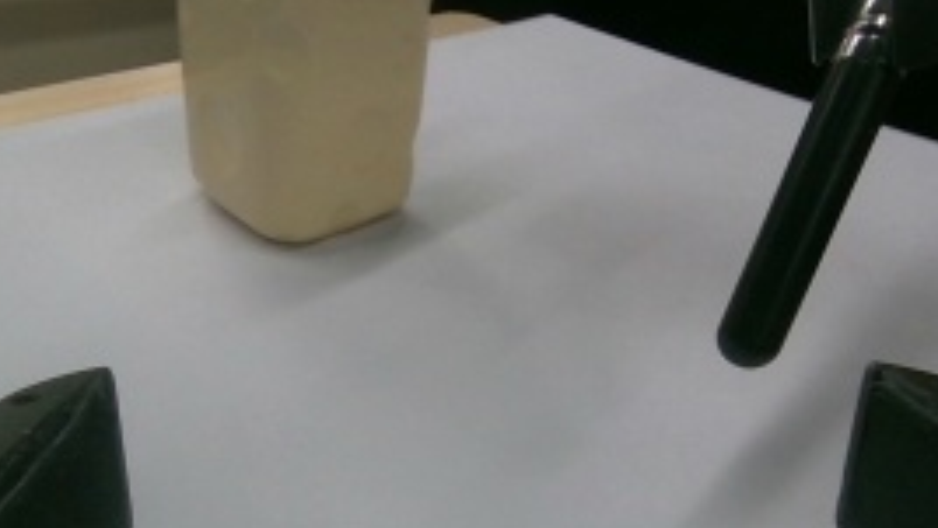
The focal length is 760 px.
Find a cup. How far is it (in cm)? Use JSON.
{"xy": [299, 40], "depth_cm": 26.3}
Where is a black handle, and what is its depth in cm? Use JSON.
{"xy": [862, 82], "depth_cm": 17.7}
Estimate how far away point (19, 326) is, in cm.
26.6
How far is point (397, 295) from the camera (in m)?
0.305
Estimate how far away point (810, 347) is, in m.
0.305
